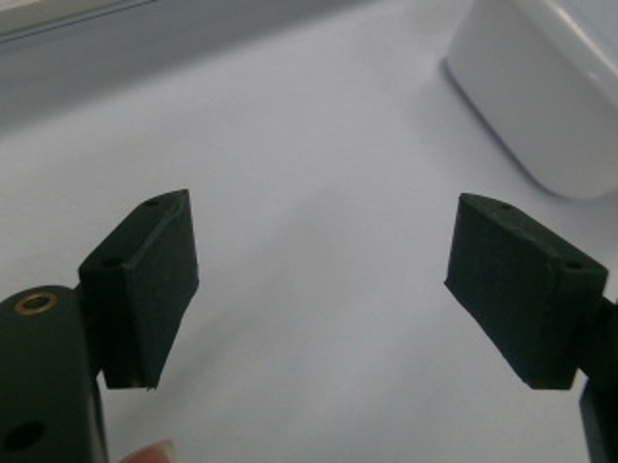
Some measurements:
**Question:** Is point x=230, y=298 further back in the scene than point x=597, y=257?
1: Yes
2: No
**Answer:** 2

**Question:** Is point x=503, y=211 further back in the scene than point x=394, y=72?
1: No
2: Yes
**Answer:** 1

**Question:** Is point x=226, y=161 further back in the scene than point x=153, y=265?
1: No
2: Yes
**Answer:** 2

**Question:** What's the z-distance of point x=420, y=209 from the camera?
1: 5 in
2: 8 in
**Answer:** 2

